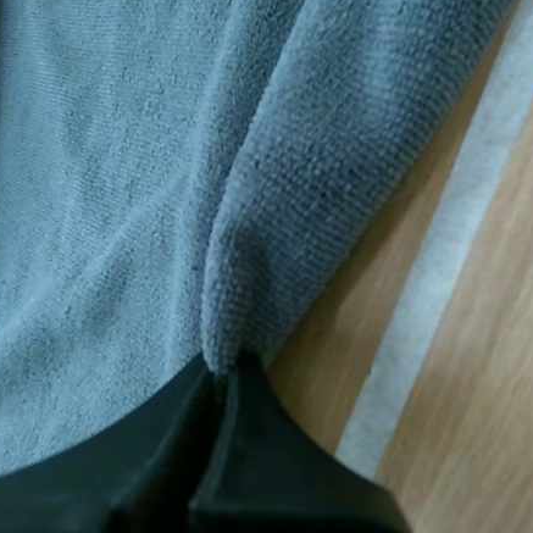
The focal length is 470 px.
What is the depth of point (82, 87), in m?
0.200
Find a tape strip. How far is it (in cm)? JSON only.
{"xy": [460, 228], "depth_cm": 11.5}
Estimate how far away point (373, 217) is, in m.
0.122
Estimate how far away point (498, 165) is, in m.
0.111
